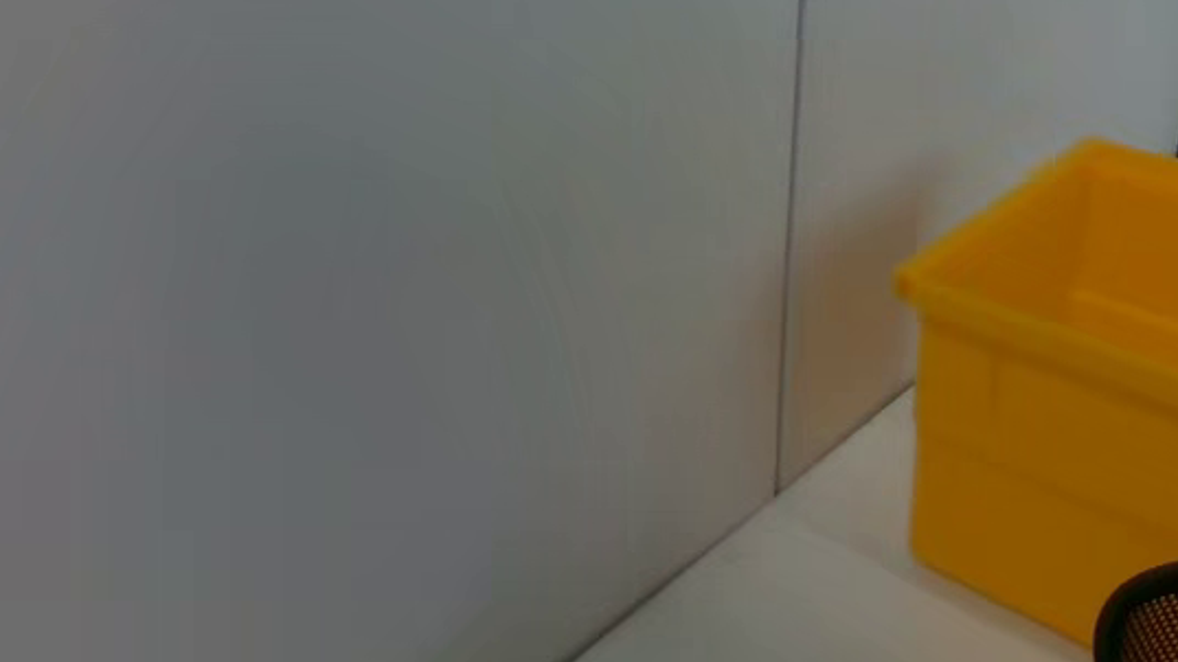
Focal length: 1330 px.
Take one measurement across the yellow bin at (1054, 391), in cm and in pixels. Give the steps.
Real span ≈ 15.1 cm
Edges: (1045, 169), (1045, 621)
Span in the image = 621 − 169 = 452 px
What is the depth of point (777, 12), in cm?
42.1
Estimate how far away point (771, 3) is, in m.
0.417
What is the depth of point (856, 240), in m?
0.497
